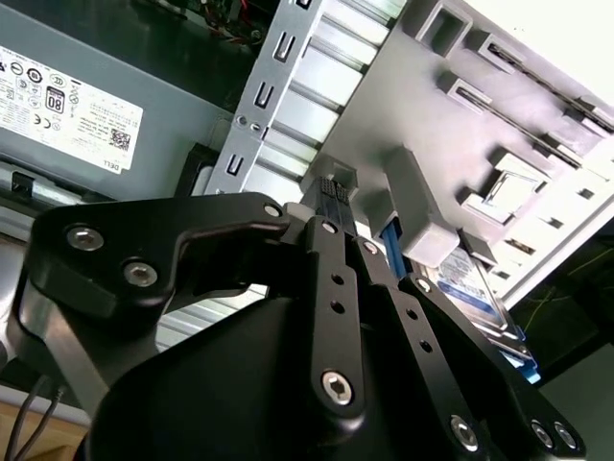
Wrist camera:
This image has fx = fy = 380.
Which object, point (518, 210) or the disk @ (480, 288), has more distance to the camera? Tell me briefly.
Point (518, 210) is more distant.
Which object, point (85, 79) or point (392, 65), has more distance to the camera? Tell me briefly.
Point (392, 65) is more distant.
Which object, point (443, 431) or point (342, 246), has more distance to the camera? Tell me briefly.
Point (342, 246) is more distant.
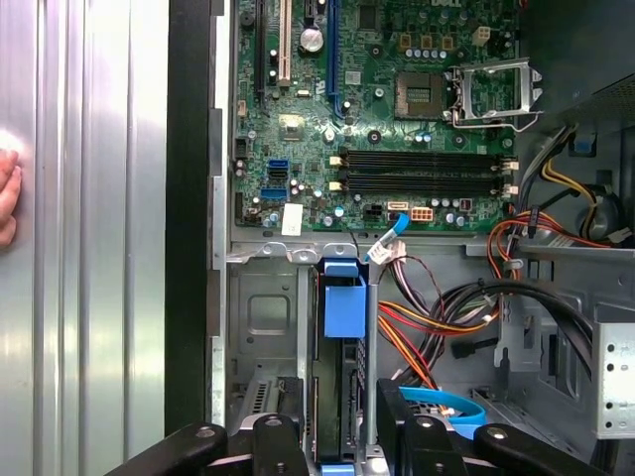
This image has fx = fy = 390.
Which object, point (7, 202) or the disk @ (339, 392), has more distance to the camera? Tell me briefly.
Point (7, 202) is more distant.
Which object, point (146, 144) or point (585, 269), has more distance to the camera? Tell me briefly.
Point (146, 144) is more distant.
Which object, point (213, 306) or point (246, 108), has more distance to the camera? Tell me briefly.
Point (246, 108) is more distant.
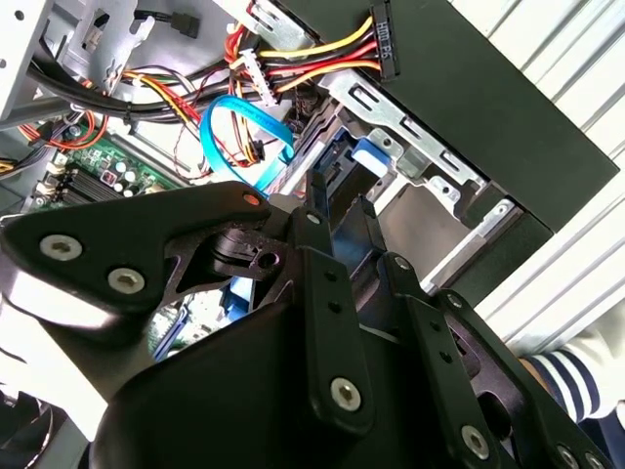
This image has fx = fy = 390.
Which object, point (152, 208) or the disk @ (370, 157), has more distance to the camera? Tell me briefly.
The disk @ (370, 157) is more distant.
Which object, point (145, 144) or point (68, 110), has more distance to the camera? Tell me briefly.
Point (145, 144) is more distant.
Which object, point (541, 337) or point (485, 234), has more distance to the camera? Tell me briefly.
Point (541, 337) is more distant.
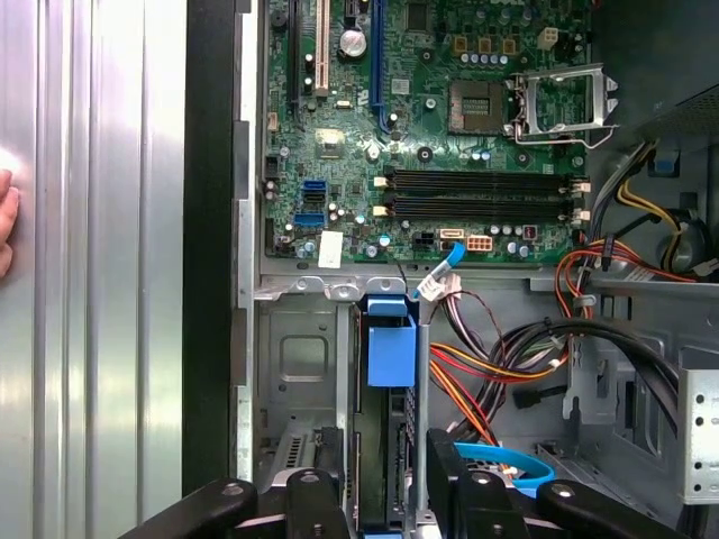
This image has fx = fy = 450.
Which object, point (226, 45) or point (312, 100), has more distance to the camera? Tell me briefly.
Point (312, 100) is more distant.
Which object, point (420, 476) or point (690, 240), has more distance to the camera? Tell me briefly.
Point (690, 240) is more distant.
